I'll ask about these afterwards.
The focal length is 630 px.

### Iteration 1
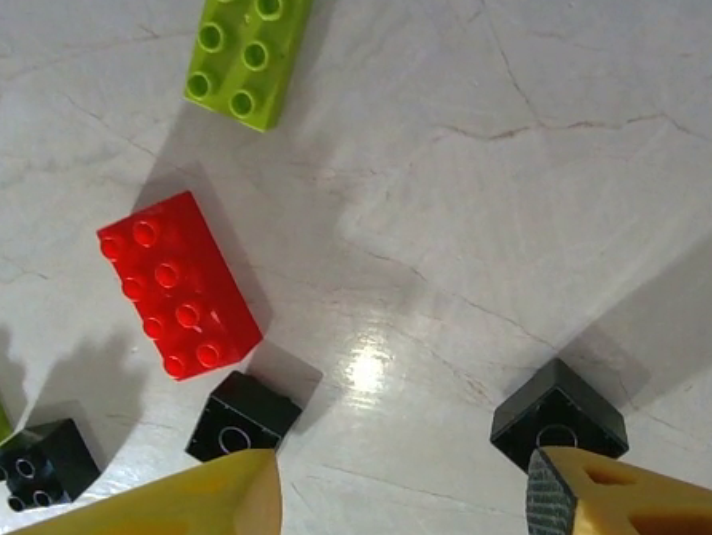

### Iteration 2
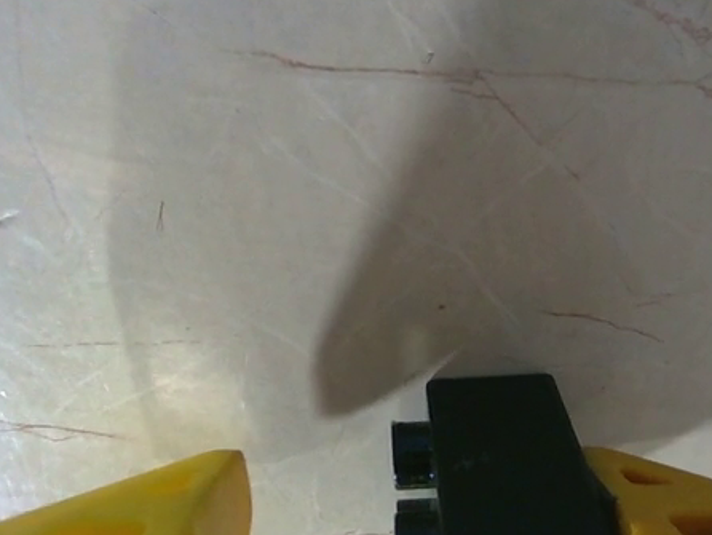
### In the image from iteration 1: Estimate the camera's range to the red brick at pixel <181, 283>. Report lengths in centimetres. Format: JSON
{"value_cm": 22.5}

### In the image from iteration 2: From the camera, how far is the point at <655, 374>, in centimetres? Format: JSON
{"value_cm": 9.3}

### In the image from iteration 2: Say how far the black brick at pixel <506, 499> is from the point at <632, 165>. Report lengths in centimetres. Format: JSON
{"value_cm": 4.4}

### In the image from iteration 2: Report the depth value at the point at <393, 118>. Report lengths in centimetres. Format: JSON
{"value_cm": 7.5}

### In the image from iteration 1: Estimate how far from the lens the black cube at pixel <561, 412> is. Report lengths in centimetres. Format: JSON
{"value_cm": 19.6}

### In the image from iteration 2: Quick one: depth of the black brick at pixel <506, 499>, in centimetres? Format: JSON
{"value_cm": 7.1}

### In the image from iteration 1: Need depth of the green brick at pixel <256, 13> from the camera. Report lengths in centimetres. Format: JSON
{"value_cm": 19.6}

